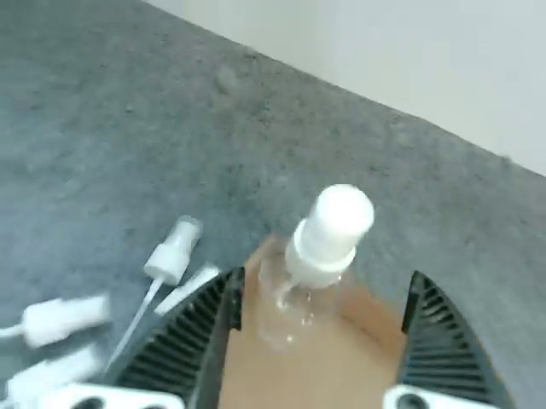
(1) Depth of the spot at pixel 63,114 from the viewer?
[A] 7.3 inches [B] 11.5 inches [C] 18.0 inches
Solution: [B]
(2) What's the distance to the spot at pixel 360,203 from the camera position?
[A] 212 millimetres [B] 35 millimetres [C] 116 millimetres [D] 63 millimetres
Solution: [C]
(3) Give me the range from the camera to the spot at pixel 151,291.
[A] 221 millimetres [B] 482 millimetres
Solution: [A]
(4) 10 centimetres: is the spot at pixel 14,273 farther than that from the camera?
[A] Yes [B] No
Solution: [A]
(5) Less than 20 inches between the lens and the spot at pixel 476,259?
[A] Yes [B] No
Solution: [A]
